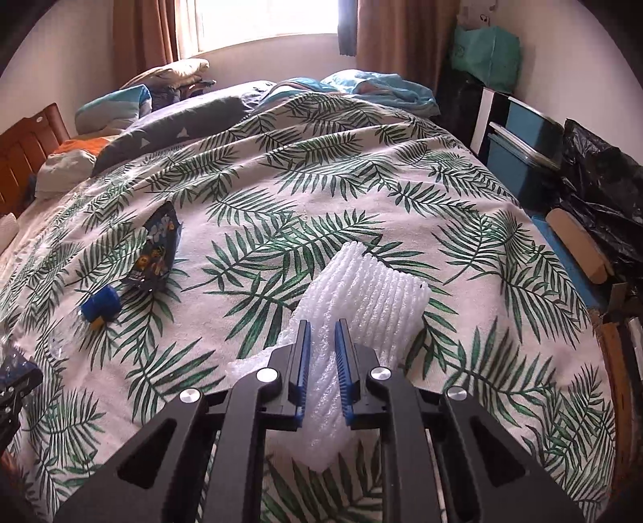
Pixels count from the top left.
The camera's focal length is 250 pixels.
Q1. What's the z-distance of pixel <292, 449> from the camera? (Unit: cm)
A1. 9.3 cm

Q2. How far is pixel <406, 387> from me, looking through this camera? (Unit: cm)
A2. 6.9 cm

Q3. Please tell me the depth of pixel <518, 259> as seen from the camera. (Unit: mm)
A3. 188 mm

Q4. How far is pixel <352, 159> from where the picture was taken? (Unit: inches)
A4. 12.5 in

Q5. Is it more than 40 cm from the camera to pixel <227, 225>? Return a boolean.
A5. false

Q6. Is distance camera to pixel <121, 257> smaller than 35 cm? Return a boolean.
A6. true

